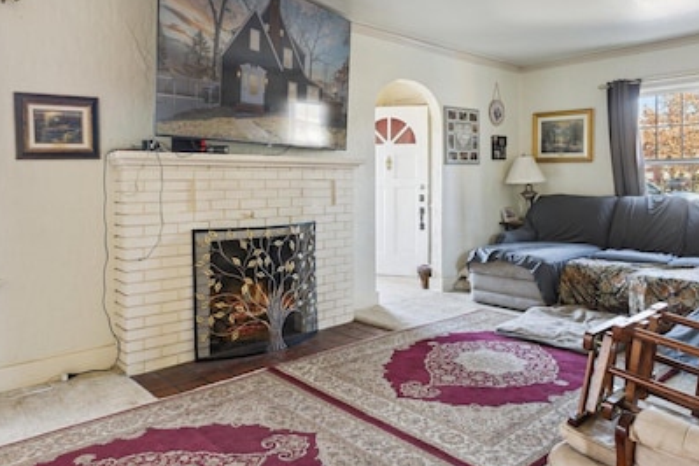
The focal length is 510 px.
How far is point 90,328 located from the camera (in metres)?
3.12

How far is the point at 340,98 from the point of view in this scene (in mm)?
4052

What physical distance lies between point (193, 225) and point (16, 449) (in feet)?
4.78

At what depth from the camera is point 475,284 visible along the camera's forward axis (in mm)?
4905

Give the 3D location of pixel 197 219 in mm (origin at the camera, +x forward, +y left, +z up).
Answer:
(3284, 981, 94)

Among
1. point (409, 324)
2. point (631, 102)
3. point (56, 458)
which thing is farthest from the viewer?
point (631, 102)

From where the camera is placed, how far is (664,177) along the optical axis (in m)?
5.08

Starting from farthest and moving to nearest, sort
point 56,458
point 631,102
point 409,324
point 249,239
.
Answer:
1. point 631,102
2. point 409,324
3. point 249,239
4. point 56,458

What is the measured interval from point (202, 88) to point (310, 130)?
1.03m

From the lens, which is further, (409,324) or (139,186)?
(409,324)

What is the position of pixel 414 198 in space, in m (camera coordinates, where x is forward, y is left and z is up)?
(5.65, -0.71, 0.39)

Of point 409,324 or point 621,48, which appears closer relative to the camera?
point 409,324

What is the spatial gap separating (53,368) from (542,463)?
261 cm

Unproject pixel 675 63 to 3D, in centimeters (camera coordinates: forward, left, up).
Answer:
(478, -310, 162)

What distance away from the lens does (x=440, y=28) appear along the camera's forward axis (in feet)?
14.7

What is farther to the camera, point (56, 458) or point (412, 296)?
point (412, 296)

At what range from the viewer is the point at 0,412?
8.58ft

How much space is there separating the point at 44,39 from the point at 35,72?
0.20m

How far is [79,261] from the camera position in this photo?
3041 mm

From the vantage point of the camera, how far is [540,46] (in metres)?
5.06

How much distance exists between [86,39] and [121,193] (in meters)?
0.94

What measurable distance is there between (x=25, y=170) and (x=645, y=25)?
485 cm

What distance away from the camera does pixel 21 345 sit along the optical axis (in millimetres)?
2903
